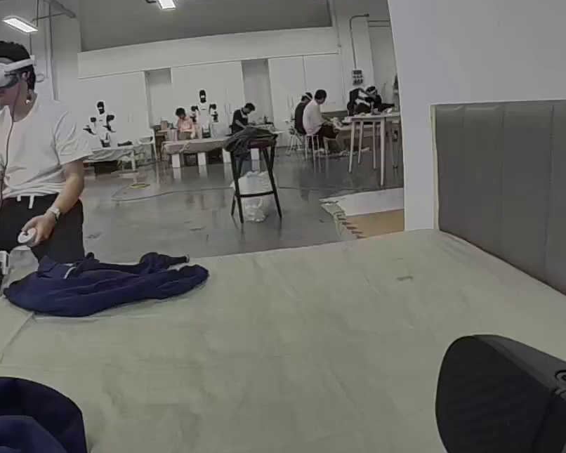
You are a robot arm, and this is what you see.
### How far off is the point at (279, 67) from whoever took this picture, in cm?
That's 749.0cm.

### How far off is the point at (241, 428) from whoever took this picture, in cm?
That's 49.0cm.

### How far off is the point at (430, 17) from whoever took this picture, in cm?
That's 120.6cm.

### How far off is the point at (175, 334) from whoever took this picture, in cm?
That's 72.1cm.

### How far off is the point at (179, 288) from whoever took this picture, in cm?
That's 90.0cm.

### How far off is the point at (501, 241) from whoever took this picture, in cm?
That's 92.4cm.

